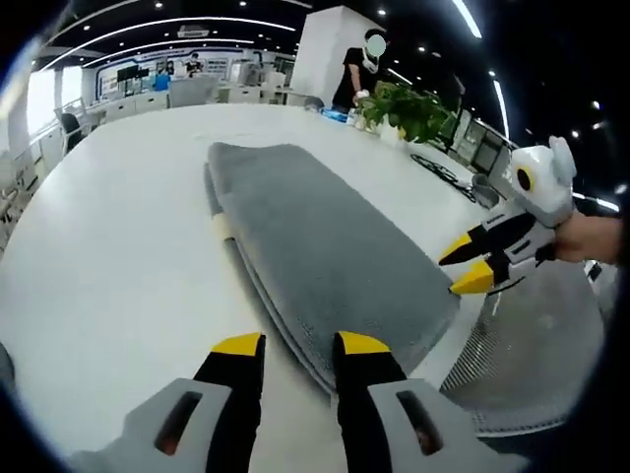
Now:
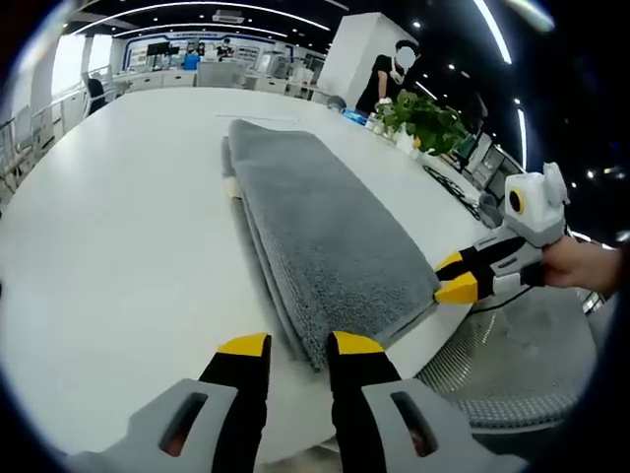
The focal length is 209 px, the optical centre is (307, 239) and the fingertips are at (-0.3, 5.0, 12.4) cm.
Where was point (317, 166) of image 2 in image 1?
[305, 178]
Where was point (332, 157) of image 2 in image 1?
[319, 165]
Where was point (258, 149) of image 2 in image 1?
[241, 172]
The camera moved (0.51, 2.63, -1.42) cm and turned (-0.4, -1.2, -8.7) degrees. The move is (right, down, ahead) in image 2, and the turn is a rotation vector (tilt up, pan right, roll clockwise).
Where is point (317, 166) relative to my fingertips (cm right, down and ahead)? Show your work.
Match in image 1: (305, 178)
Lens distortion: too large to triangulate
Depth by eye ≈ 27.9 cm
Right of the camera ≈ 1.4 cm
Down from the camera ≈ -10.2 cm
Offset = (right, down, depth) - fingertips = (1.4, -10.2, 27.9) - (-0.3, 5.0, 12.4) = (1.7, -15.2, 15.5) cm
Between the fingers? no
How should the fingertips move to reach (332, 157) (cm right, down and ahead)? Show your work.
Match in image 1: (319, 165)
Lens distortion: too large to triangulate
Depth by eye ≈ 31.7 cm
Right of the camera ≈ 4.0 cm
Down from the camera ≈ -13.2 cm
Offset = (right, down, depth) - fingertips = (4.0, -13.2, 31.7) - (-0.3, 5.0, 12.4) = (4.3, -18.2, 19.3) cm
Between the fingers? no
